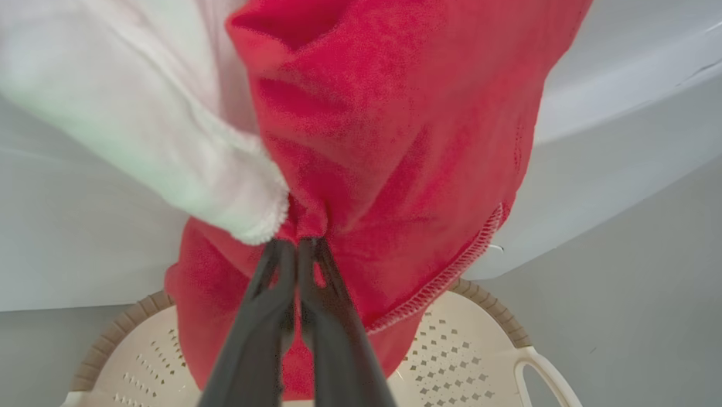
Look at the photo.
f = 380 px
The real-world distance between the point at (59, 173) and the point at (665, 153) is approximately 13.1 inches.
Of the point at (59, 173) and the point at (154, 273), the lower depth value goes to the point at (59, 173).
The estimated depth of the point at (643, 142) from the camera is 8.8 inches.
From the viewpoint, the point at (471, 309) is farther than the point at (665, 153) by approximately 1.9 inches.
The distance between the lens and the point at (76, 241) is 8.3 inches.
